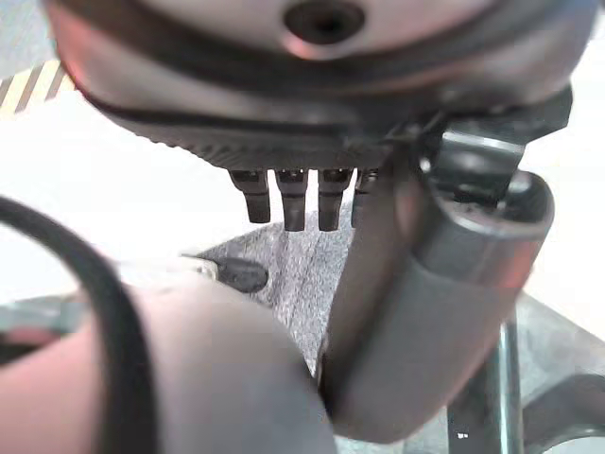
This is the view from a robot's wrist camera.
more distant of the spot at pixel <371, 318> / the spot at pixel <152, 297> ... the spot at pixel <152, 297>
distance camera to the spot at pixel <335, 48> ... 4.9 centimetres
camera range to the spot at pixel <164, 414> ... 6.3 centimetres
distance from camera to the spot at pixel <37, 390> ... 6.4 centimetres
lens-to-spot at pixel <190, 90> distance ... 5.7 centimetres
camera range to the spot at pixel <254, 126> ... 6.4 centimetres
